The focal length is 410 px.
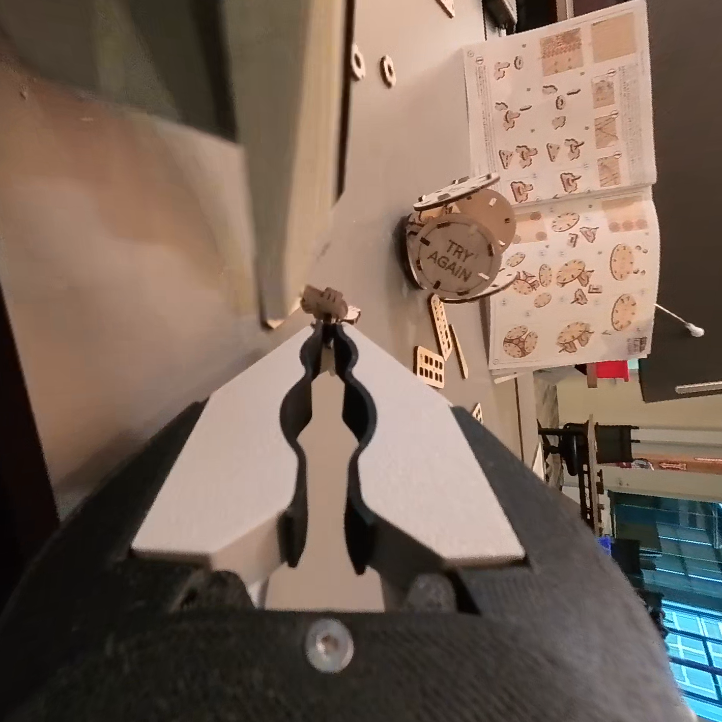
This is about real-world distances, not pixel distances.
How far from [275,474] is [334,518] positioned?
12.9 cm

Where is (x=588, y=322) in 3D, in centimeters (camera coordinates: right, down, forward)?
(23.9, -4.1, 45.8)

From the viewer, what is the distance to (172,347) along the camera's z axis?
122 millimetres

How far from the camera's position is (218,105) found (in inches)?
2.73

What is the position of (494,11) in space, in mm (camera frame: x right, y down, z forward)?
(177, -478, 578)

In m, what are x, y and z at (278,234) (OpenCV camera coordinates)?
(-0.017, -0.025, 0.080)

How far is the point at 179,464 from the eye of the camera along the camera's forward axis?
0.251 feet

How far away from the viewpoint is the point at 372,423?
0.09 meters

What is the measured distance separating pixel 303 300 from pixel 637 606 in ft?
0.39

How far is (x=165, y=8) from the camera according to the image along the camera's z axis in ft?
0.21

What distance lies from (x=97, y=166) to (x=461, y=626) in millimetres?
130

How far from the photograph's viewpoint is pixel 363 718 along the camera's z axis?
0.04 meters

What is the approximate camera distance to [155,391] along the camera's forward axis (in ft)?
0.38

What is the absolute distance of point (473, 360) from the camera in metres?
0.42

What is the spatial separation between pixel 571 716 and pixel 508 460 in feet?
0.14

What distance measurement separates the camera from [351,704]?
0.148 feet

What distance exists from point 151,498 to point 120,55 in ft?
0.25

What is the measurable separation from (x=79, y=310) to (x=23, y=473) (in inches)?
1.60
